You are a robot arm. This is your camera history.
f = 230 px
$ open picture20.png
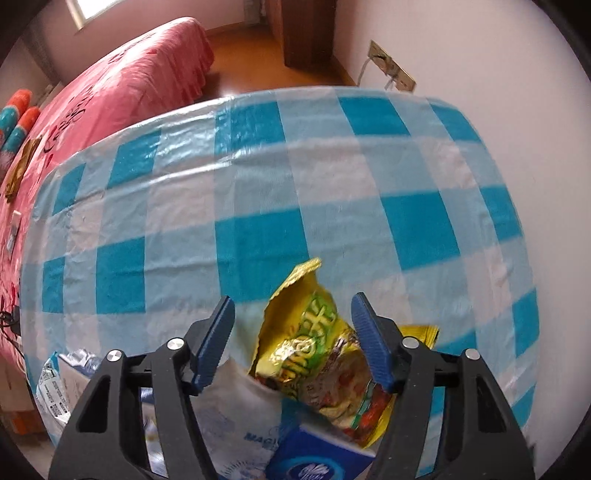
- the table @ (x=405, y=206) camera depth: 14.7 centimeters.
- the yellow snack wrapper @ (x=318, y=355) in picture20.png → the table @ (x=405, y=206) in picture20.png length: 11.8 centimeters.
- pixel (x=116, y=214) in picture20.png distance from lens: 14.7 centimeters.
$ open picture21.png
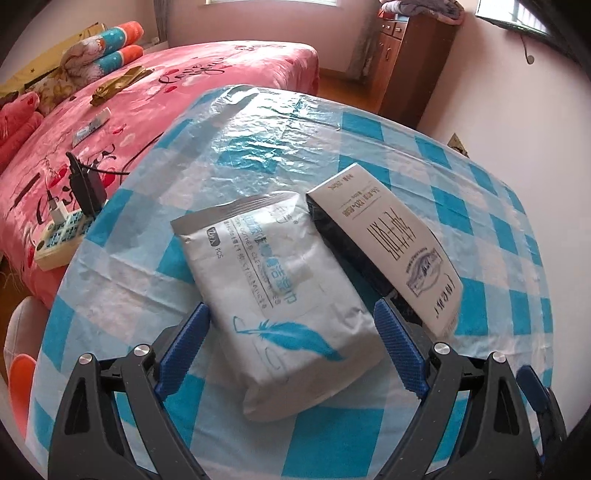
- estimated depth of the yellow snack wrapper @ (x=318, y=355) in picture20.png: 8.7 centimeters.
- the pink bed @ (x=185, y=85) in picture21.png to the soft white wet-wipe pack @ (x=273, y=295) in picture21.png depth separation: 40.8 centimeters.
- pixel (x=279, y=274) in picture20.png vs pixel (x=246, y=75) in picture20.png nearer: Pixel (x=279, y=274) in picture20.png.
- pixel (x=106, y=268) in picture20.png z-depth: 13.4 centimeters.
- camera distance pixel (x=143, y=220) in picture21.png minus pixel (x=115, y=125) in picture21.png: -27.5 centimeters.
